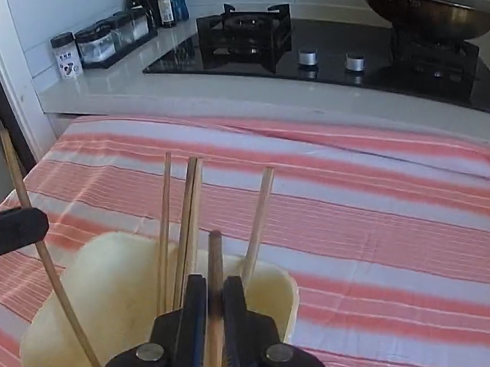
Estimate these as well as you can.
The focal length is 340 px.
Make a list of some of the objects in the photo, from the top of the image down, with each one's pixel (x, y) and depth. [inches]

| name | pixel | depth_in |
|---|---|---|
| seasoning jar | [139, 17] | 33.8 |
| seasoning jar | [122, 22] | 31.3 |
| seasoning jar | [95, 44] | 28.8 |
| seasoning jar | [65, 49] | 27.0 |

